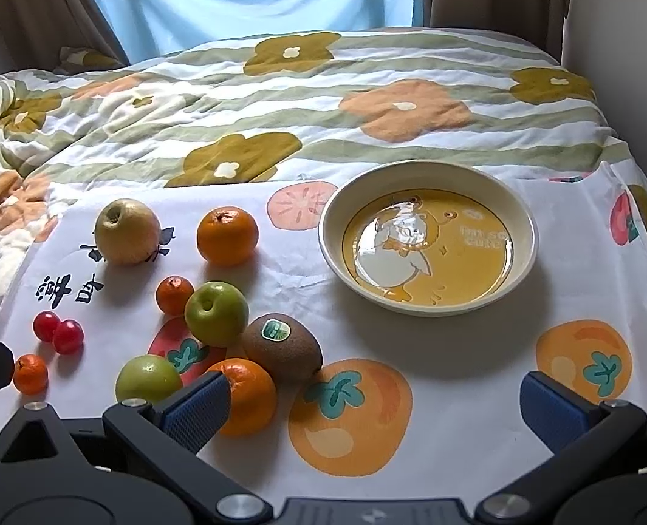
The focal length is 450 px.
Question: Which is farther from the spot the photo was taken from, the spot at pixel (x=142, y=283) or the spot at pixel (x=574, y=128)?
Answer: spot at pixel (x=574, y=128)

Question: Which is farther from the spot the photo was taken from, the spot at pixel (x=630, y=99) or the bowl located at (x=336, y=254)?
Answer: spot at pixel (x=630, y=99)

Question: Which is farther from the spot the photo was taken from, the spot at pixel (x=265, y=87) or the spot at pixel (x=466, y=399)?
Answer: spot at pixel (x=265, y=87)

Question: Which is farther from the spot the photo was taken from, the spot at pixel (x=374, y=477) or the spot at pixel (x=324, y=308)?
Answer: spot at pixel (x=324, y=308)

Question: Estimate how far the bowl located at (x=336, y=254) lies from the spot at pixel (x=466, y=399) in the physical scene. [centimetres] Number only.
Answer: 16.8

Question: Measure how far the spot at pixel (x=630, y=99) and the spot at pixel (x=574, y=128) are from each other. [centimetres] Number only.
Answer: 36.2

